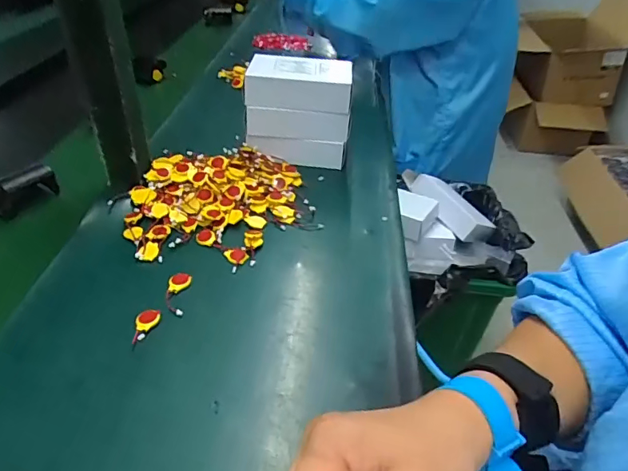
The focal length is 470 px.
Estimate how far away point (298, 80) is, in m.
0.609
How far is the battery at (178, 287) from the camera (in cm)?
44.4
